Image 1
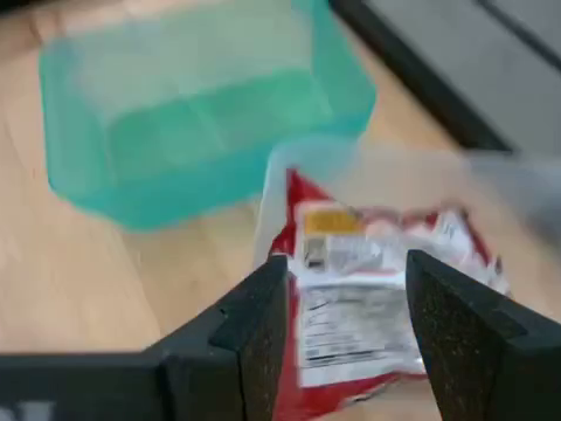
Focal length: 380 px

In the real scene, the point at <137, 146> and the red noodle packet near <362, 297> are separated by 20.5 centimetres, point to point.
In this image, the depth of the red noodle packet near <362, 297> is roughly 16.6 centimetres.
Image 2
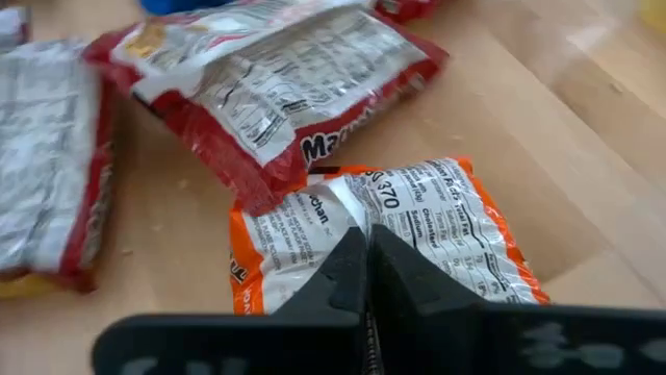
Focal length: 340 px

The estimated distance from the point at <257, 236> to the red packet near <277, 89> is 6.3 centimetres.
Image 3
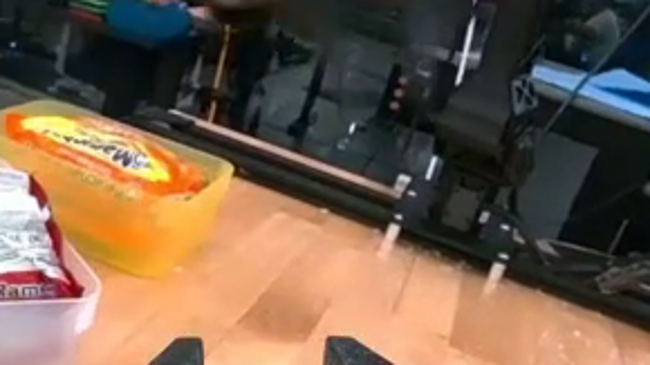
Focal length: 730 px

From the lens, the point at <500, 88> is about 69.3 centimetres away.
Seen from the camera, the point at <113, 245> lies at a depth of 50.2 centimetres.
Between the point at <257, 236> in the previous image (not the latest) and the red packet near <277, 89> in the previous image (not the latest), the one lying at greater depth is the red packet near <277, 89> in the previous image (not the latest).
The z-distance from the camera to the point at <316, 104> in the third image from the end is 29.5 centimetres.
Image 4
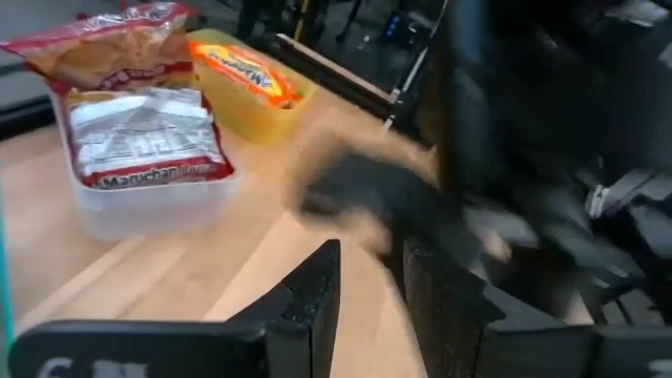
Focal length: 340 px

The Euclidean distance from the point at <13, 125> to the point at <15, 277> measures 15.9 centimetres.
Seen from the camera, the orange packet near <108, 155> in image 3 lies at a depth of 50.9 centimetres.
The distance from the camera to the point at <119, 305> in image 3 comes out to 46.3 centimetres.
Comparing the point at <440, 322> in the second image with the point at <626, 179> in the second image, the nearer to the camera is the point at <440, 322> in the second image.
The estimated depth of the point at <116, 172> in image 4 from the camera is 25.6 centimetres.
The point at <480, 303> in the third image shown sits 67.7 centimetres from the camera.
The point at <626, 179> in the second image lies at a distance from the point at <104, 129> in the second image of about 24.8 centimetres.
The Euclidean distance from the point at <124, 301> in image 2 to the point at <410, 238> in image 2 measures 11.4 centimetres.
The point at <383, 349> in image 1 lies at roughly 15.7 centimetres from the camera.
